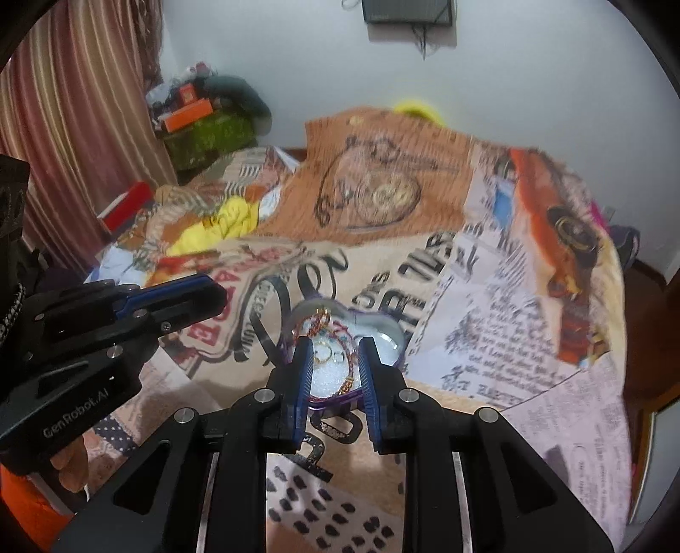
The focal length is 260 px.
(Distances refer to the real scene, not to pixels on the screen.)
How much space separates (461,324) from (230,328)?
24.2cm

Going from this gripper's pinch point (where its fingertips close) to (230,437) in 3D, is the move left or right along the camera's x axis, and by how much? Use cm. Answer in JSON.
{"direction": "left", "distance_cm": 2.9}

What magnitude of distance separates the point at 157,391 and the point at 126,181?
5.676 ft

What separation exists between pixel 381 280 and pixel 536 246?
0.348 meters

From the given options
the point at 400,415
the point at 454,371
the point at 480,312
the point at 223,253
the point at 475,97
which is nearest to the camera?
the point at 400,415

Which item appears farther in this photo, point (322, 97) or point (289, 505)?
point (322, 97)

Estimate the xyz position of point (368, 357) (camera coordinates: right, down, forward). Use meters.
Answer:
(0.015, 0.031, 0.104)

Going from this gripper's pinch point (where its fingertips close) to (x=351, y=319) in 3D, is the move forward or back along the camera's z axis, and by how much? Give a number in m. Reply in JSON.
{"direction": "forward", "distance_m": 0.096}

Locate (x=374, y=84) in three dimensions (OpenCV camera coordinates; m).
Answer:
(0.213, -0.980, 1.031)

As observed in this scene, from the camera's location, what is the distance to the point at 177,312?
0.107m

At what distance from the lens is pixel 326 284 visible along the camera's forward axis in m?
0.307

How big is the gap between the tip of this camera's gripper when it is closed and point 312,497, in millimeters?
116

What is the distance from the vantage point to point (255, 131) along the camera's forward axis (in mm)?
1524

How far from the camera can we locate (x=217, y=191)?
2.907 ft

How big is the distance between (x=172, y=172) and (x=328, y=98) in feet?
3.722

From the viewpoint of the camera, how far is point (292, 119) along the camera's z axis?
136.8cm

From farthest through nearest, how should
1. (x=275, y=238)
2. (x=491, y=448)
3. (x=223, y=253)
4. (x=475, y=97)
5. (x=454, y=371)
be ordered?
(x=475, y=97) > (x=275, y=238) > (x=223, y=253) > (x=454, y=371) > (x=491, y=448)

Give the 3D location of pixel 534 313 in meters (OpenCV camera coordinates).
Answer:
(0.216, 0.034, 0.217)

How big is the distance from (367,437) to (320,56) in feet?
5.012

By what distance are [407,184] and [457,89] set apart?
0.916m

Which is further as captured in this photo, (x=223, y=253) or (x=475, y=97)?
(x=475, y=97)

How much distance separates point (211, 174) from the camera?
0.977 m

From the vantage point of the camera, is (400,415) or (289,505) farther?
(289,505)

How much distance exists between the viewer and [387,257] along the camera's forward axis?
1.006 ft

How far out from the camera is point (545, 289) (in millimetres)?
306

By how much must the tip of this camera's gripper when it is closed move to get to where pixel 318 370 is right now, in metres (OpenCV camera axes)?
(-0.011, 0.032, 0.064)

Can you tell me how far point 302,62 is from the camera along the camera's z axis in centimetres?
105.0
